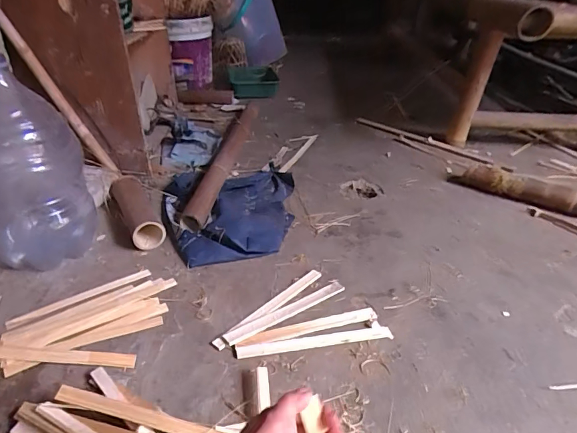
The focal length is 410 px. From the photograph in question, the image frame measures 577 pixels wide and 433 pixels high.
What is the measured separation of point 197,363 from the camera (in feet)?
2.44

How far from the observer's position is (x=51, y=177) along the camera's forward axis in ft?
3.32

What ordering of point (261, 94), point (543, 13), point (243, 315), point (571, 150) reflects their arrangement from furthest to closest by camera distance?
1. point (261, 94)
2. point (571, 150)
3. point (543, 13)
4. point (243, 315)

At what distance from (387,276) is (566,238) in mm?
507

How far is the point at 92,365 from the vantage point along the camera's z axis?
28.40 inches

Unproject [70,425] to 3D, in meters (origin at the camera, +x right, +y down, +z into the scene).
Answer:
(-0.332, 0.319, 0.599)

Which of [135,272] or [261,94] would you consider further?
[261,94]

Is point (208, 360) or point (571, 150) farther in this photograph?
point (571, 150)

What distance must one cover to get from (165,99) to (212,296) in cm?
105.7

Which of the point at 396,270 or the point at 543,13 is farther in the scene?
the point at 543,13

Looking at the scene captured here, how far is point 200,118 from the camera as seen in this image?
192.9 cm

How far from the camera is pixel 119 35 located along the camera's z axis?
1.27m

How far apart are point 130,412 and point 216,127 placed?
1341mm

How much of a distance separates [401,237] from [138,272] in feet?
2.18

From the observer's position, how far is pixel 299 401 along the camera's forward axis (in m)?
0.38

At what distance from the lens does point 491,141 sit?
64.11 inches

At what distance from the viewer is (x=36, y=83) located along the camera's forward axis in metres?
1.20

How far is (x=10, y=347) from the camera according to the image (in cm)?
74.1

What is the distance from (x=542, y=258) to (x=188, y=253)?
85.3 centimetres

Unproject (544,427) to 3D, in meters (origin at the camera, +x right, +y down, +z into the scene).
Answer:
(0.400, 0.331, 0.675)

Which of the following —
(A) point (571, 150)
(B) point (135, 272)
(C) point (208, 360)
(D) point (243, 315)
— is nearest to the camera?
(C) point (208, 360)

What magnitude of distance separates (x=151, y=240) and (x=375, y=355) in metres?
0.61

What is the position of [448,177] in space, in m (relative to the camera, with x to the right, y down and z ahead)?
(0.515, -0.127, 1.377)
